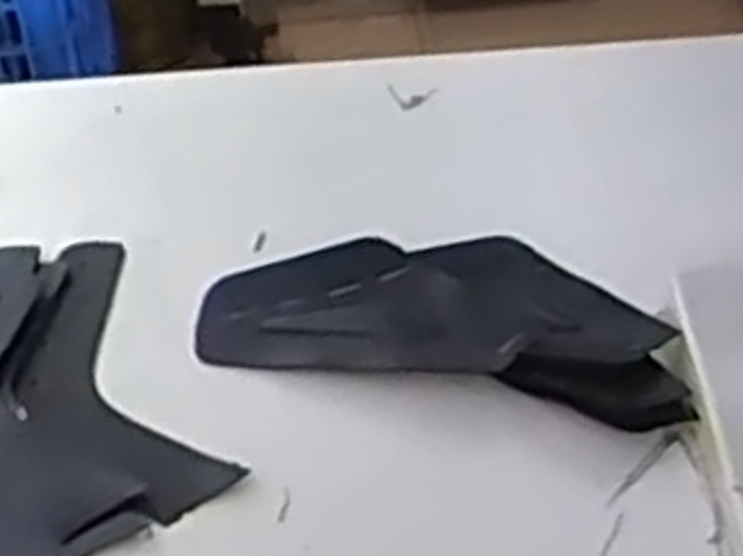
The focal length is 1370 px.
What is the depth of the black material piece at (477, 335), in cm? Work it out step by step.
Edge pixels: (200, 312), (690, 389)
True size ≈ 20.7 cm
Apparent size = √((690 - 200)² + (389 - 312)²) = 496 px
Distance = focal length × true size / apparent size = 1370 × 20.7 / 496 = 57.2 cm
